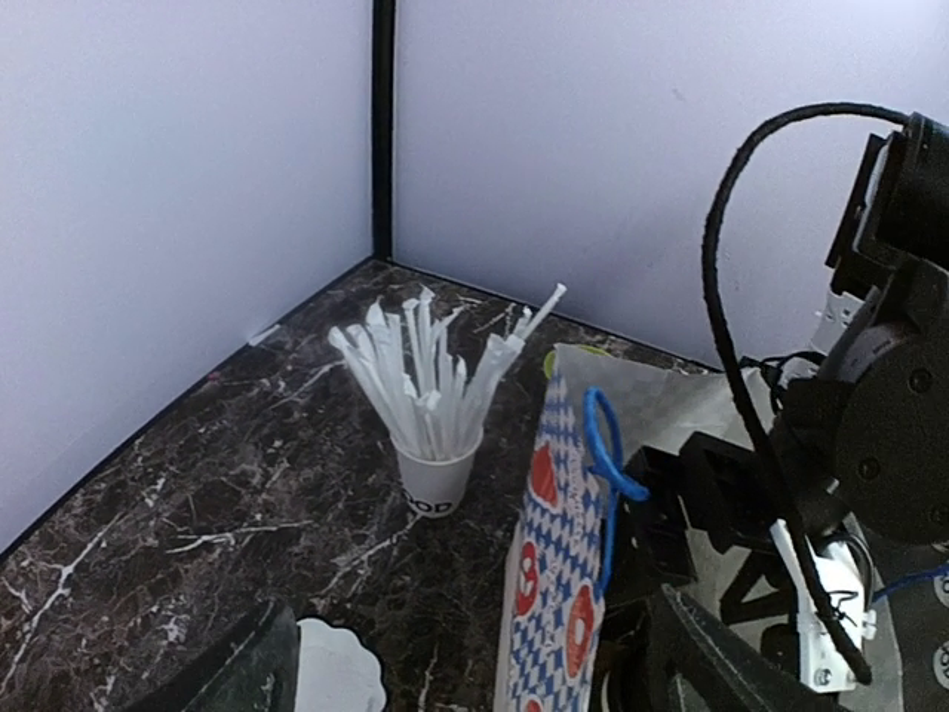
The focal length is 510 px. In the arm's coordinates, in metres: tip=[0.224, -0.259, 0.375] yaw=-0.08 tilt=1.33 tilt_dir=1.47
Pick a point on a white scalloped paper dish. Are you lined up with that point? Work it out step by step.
White scalloped paper dish: pixel (341, 675)
Where the gripper would land if lowered vertically: below the image
Error right in the image ≈ -0.085 m
Error up in the image ≈ 0.088 m
Image right, in the arm's axes = (cos(yaw), sin(yaw)) = (cos(-0.08), sin(-0.08)) = (0.997, -0.080)
Image up, in the arm's axes = (-sin(yaw), cos(yaw)) = (0.080, 0.997)
Move = error right × image right + error up × image up = -0.085 × (0.997, -0.080) + 0.088 × (0.080, 0.997) = (-0.078, 0.095) m
Goal = tip + move = (0.224, -0.259) + (-0.078, 0.095) = (0.146, -0.164) m
Length of the move = √((-0.078)² + 0.095²) = 0.123 m
Lined up (within 0.02 m)? 0.123 ≥ 0.02, so no
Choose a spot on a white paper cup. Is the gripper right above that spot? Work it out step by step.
White paper cup: pixel (433, 485)
Where the gripper would land if lowered vertically: below the image
Error right in the image ≈ -0.012 m
Error up in the image ≈ 0.267 m
Image right, in the arm's axes = (cos(yaw), sin(yaw)) = (cos(-0.08), sin(-0.08)) = (0.997, -0.080)
Image up, in the arm's axes = (-sin(yaw), cos(yaw)) = (0.080, 0.997)
Move = error right × image right + error up × image up = -0.012 × (0.997, -0.080) + 0.267 × (0.080, 0.997) = (0.009, 0.267) m
Goal = tip + move = (0.224, -0.259) + (0.009, 0.267) = (0.233, 0.008) m
Length of the move = √(0.009² + 0.267²) = 0.267 m
Lined up (within 0.02 m)? 0.267 ≥ 0.02, so no
